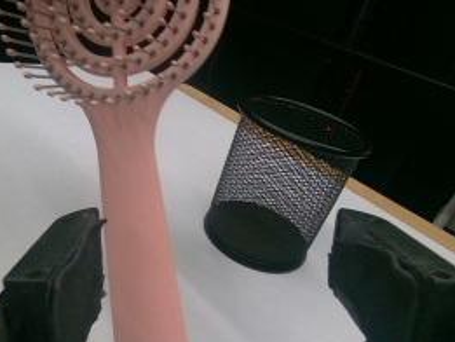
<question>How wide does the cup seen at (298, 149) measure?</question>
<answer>7.5 centimetres</answer>
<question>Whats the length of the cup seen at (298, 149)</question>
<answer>12.7 centimetres</answer>
